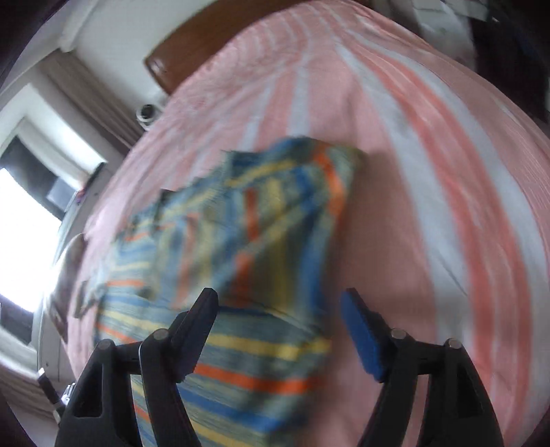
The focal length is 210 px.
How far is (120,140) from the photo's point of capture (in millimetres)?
1633

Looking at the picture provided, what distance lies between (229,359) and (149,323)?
11.6cm

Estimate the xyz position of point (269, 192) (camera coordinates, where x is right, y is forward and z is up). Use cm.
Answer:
(-0.7, 18.3, 3.8)

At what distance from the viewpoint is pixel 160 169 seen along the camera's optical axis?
16.06 inches

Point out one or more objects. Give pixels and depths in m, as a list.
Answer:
- sweater (240, 275): 0.135 m

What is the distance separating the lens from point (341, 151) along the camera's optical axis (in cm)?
16.4

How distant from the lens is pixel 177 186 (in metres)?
0.31

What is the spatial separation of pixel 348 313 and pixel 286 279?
47 millimetres

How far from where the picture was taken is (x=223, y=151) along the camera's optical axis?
0.934 feet

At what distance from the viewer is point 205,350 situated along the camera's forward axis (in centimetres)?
13.4

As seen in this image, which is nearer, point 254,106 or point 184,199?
point 184,199

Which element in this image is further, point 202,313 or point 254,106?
point 254,106

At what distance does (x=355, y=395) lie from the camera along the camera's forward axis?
84 millimetres

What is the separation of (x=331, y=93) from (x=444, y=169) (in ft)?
0.63

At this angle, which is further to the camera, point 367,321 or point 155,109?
point 155,109

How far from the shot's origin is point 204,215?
0.723 feet

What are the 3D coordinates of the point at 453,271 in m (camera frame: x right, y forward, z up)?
(0.100, 0.089, -0.020)

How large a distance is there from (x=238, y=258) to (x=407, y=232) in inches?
4.70
